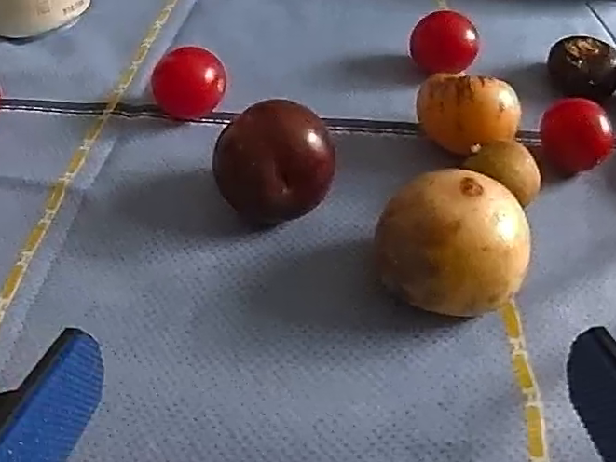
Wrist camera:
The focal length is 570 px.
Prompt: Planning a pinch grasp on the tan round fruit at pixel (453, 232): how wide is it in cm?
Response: 4.4

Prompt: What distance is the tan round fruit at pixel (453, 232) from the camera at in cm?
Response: 14.8

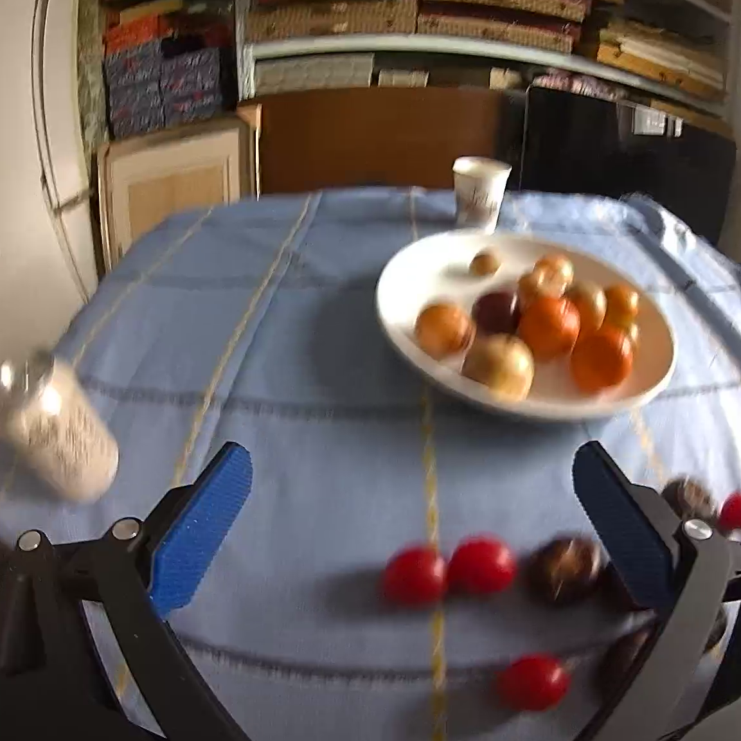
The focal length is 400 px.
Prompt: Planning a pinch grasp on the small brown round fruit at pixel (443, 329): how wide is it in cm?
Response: 4.1

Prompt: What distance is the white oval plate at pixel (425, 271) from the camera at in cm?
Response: 36.4

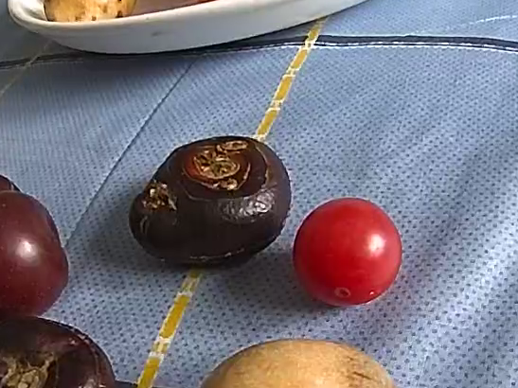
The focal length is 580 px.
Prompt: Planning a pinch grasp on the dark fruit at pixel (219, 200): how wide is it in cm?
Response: 4.6

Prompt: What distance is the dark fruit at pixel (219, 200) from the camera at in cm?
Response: 15.4

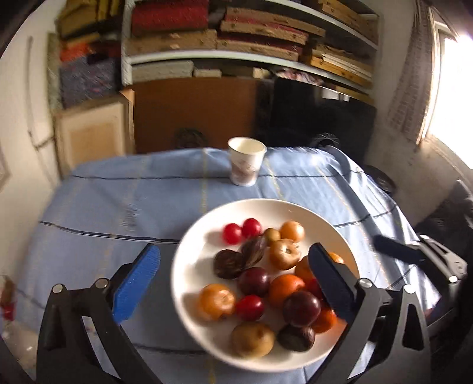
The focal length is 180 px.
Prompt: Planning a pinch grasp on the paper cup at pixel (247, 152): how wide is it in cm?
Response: 6.1

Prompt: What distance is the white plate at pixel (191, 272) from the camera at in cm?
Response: 20.6

